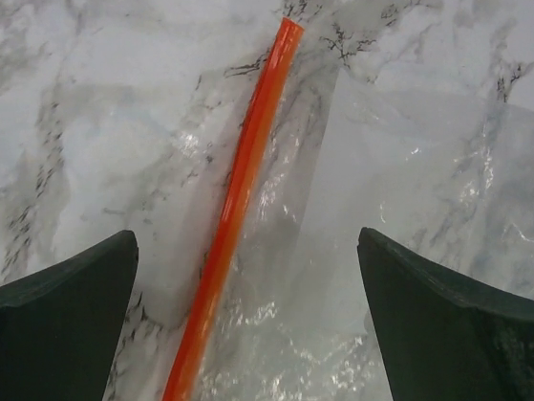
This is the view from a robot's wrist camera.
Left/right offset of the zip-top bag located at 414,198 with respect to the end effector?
103 mm to the right.

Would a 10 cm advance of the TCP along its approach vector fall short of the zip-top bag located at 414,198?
No.

